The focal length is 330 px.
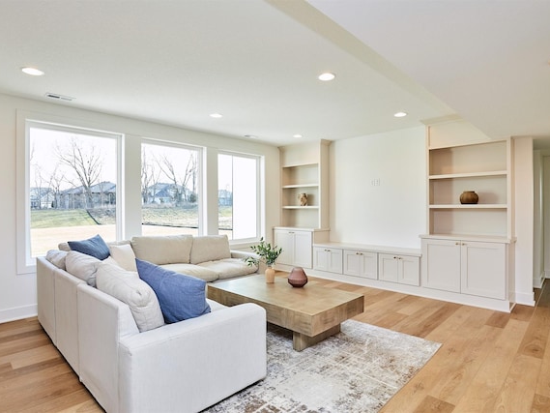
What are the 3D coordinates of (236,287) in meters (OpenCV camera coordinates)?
(-0.41, 0.86, 3.48)

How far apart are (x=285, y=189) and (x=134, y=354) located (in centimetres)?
557

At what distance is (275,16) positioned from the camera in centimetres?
211

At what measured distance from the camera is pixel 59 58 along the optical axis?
2.71 metres

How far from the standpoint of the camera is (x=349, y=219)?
611 cm

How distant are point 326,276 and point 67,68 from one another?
4735 millimetres

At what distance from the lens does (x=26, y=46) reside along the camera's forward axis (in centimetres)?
251

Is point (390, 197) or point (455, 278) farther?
point (390, 197)

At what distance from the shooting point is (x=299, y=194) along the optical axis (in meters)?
6.88

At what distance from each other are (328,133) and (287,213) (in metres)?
2.10

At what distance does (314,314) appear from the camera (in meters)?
2.64

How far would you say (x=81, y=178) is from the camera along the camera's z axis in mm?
4367

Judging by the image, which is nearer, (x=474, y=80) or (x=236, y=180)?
(x=474, y=80)

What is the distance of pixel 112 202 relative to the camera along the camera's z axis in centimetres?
462

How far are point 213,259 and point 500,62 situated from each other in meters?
4.04

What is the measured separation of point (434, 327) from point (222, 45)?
3.40 metres

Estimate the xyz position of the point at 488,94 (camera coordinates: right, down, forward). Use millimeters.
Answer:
(1666, -875, 2601)

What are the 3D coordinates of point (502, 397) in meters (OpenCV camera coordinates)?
(1.52, 1.27, 2.23)

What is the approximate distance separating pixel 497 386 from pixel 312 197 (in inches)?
184

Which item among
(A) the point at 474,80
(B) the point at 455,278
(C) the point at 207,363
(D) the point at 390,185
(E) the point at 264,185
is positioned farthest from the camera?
(E) the point at 264,185

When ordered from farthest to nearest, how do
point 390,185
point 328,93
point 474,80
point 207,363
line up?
point 390,185, point 328,93, point 474,80, point 207,363

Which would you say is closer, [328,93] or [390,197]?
[328,93]

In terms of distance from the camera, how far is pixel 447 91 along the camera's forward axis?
2.53 meters
